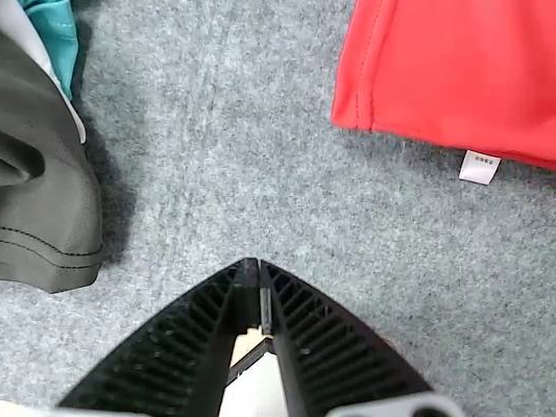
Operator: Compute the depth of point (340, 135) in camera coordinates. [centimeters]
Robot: It's roughly 22.3 centimeters from the lens.
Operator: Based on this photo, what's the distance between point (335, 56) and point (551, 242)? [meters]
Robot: They're about 0.136 meters apart.
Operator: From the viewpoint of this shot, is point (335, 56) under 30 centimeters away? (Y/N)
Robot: Y
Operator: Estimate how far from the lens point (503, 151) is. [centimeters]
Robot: Approximately 20.3 centimeters.
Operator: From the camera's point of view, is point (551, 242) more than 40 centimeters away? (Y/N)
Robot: N
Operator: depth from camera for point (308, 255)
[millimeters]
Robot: I'd estimate 236 millimeters.
